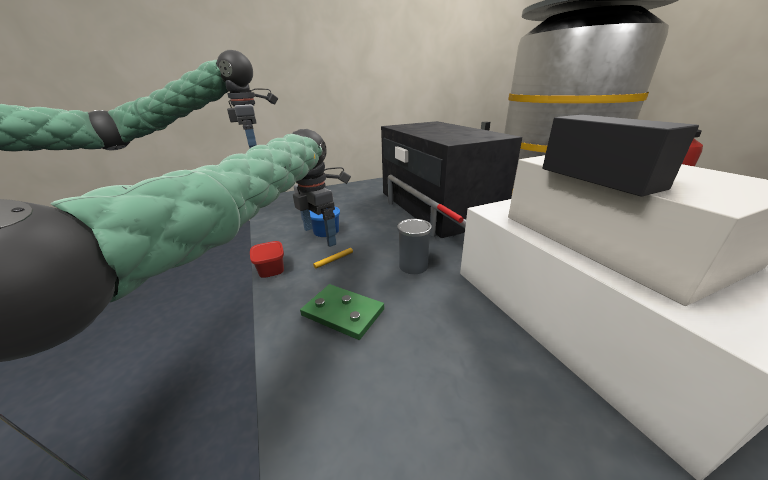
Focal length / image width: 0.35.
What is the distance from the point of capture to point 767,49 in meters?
2.417

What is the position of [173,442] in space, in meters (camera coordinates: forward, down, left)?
(1.207, 0.836, 0.869)

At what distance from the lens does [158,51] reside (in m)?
2.330

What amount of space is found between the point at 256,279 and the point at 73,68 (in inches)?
111.54

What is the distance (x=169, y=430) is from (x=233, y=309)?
759mm

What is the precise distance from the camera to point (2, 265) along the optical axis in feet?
0.597

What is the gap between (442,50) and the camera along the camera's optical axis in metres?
3.192

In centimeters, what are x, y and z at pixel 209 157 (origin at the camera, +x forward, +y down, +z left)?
(277.6, -78.4, 165.8)

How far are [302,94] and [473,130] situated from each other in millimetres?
2400

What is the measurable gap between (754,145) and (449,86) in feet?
9.218

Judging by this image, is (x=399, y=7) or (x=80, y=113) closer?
(x=80, y=113)

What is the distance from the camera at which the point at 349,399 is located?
0.457 m

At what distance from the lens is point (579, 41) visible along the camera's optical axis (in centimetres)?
192.6

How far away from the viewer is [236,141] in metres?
2.806

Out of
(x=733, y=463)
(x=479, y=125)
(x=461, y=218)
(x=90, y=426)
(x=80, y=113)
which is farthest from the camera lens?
(x=479, y=125)

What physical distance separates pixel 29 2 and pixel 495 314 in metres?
3.460

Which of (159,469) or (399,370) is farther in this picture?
(159,469)

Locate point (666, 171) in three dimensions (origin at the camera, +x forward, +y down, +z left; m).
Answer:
(0.358, -0.084, -0.346)

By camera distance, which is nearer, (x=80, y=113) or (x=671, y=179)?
(x=671, y=179)

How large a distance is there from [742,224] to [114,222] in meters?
0.615

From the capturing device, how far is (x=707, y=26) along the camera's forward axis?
2.695 metres

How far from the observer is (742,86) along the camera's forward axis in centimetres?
257.9

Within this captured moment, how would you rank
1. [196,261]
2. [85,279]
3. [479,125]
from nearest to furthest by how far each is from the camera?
[85,279], [196,261], [479,125]
